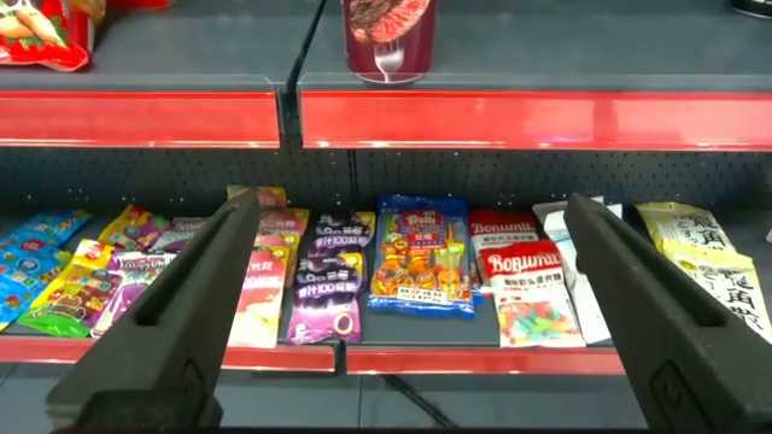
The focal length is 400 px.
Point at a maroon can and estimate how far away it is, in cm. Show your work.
Location: (390, 24)
Edges: (346, 42), (433, 42)
Span in the image = 433 - 346 = 87 px
Physical span ~ 6.1 cm
Depth = focal length * physical span / span in the image = 400 * 6.1 / 87 = 28.0 cm
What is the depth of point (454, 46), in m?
0.322
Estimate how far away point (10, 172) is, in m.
0.776
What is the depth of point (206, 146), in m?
0.299
